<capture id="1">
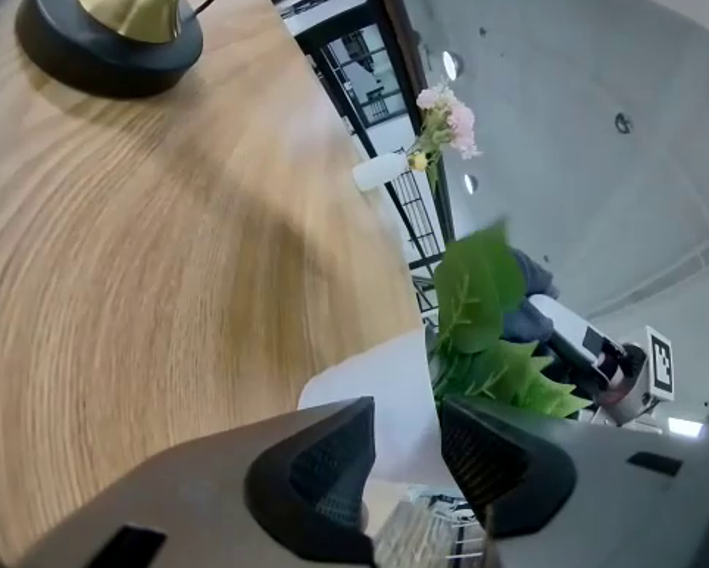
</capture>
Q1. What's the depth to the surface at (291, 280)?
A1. 0.192 metres.

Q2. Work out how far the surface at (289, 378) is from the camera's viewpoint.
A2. 0.151 metres.

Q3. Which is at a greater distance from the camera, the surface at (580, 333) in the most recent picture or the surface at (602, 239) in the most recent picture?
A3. The surface at (602, 239) in the most recent picture.

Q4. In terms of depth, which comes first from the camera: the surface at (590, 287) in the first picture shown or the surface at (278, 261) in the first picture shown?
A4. The surface at (278, 261) in the first picture shown.

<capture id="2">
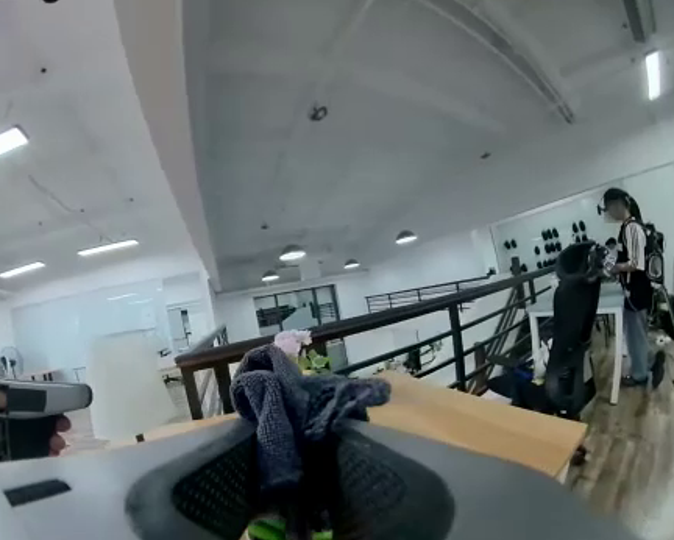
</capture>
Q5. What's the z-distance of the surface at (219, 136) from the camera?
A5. 2.485 metres.

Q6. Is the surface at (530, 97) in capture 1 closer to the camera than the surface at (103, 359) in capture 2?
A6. No.

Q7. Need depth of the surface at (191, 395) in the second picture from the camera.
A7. 0.739 metres.

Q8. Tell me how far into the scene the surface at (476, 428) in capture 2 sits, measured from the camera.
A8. 0.465 metres.

